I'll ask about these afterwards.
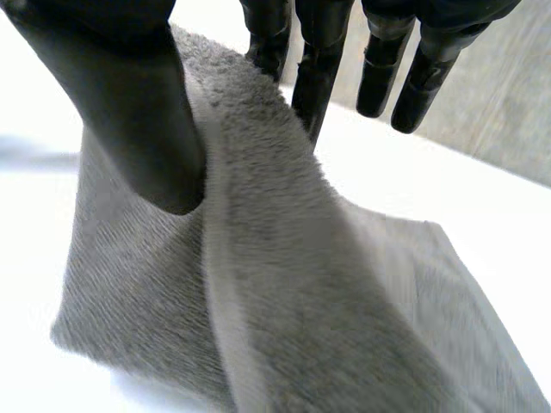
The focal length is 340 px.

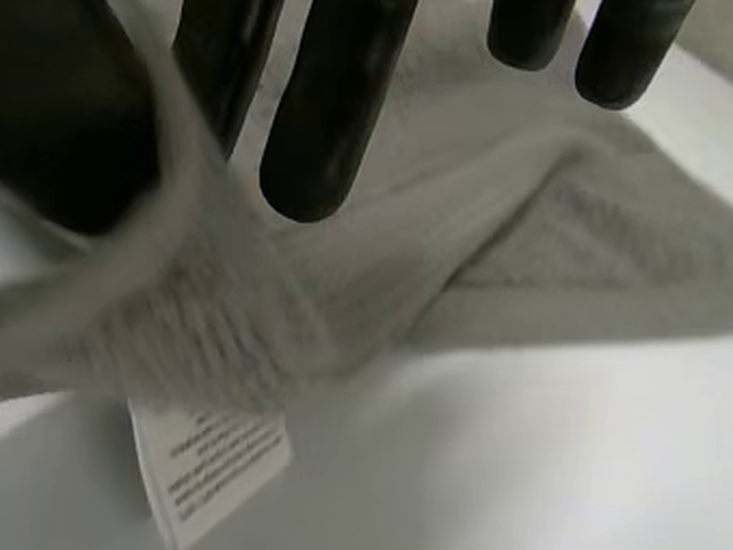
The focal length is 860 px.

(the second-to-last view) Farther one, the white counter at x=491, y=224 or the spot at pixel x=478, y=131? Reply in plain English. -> The spot at pixel x=478, y=131 is deeper.
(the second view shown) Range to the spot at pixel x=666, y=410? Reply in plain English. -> Estimated at 15 inches.
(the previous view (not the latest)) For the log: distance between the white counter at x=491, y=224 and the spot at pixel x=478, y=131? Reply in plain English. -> I'd say 10 inches.
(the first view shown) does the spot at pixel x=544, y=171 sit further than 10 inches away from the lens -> Yes
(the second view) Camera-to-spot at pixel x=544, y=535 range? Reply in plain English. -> The depth is 12 inches.
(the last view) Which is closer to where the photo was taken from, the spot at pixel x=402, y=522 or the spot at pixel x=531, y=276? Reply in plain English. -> It's the spot at pixel x=402, y=522.
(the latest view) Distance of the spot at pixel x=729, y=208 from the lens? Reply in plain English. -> I'd estimate 19 inches.
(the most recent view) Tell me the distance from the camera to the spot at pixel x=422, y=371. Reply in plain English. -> About 13 inches from the camera.
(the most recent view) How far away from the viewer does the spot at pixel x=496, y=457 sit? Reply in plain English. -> The depth is 13 inches.
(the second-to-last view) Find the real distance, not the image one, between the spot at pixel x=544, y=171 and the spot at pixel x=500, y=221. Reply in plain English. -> Best guess: 8 inches.
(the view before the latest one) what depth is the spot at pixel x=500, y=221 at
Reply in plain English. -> Approximately 19 inches.
